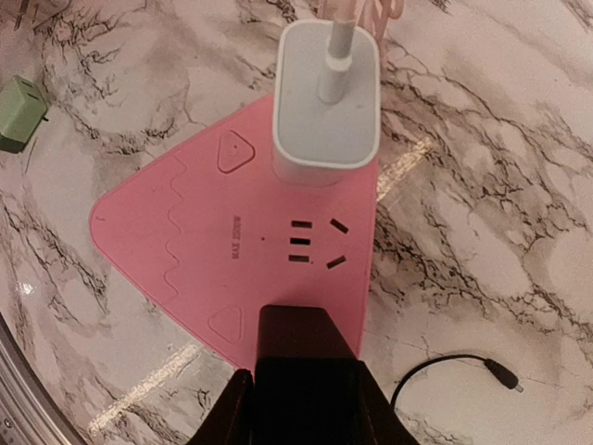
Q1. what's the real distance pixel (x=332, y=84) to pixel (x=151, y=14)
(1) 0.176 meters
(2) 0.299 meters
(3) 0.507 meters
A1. 1

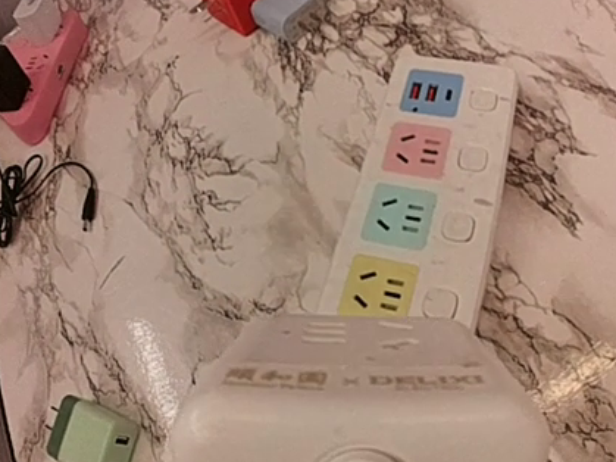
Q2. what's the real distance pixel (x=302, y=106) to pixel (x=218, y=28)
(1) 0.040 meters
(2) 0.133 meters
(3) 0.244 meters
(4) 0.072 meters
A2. 2

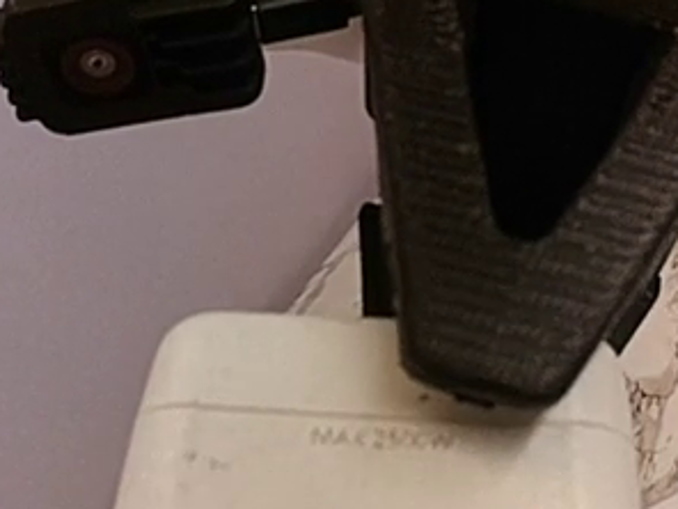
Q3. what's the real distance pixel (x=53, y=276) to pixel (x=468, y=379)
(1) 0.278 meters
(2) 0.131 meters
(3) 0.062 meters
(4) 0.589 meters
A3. 4

